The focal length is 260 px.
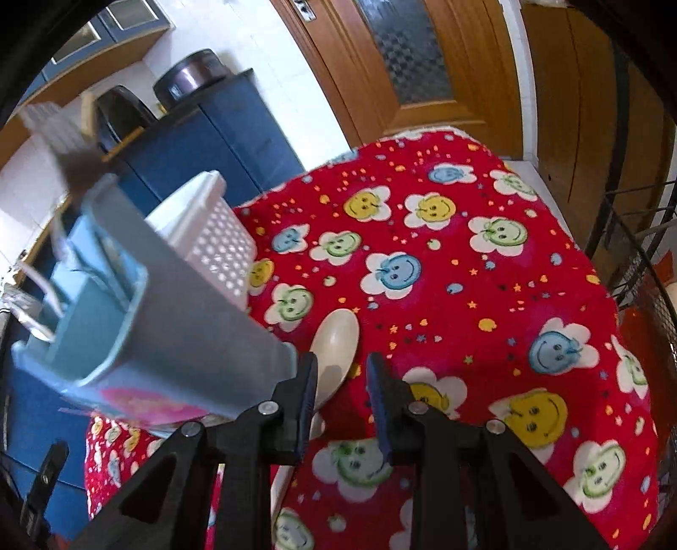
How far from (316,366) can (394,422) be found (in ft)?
0.152

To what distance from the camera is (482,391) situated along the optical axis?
9.7 cm

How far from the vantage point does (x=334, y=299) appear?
0.551ft

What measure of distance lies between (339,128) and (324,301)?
1210 millimetres

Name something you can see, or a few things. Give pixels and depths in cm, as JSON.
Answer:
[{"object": "blue cutlery holder", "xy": [140, 305], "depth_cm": 6.4}, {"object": "white perforated basket", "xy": [212, 241], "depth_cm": 17.4}, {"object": "pale spoon", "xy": [337, 351], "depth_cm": 14.2}]

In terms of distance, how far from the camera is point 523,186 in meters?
0.145

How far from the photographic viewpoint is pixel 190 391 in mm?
81

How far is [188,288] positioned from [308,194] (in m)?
0.174

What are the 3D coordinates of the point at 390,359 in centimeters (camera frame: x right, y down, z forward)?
(2.6, 3.4, 13.0)

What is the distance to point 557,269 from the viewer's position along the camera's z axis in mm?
109

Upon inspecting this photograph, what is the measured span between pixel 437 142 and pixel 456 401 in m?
0.225

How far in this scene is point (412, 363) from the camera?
4.81 inches

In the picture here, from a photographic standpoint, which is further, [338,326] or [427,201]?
[427,201]

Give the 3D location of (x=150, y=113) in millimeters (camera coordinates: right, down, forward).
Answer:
(-711, -681, 598)

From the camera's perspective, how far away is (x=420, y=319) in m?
0.134

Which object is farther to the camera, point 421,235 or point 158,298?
point 421,235

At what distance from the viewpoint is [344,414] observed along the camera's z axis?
12.1 cm

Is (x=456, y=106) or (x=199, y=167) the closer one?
(x=199, y=167)
